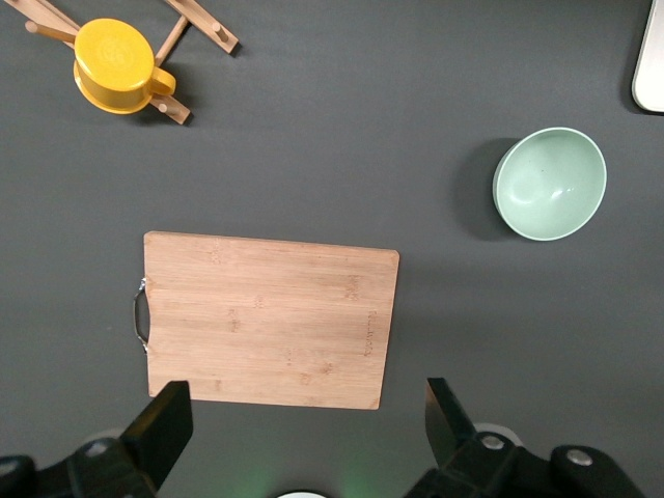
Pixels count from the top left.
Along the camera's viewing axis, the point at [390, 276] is 540mm out.
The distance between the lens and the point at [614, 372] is 605mm.
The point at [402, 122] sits 504mm from the camera.
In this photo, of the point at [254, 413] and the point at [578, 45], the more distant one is the point at [254, 413].
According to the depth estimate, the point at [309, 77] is 487mm from the camera.
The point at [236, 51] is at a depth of 476mm.
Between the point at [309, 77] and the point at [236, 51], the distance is 92mm.
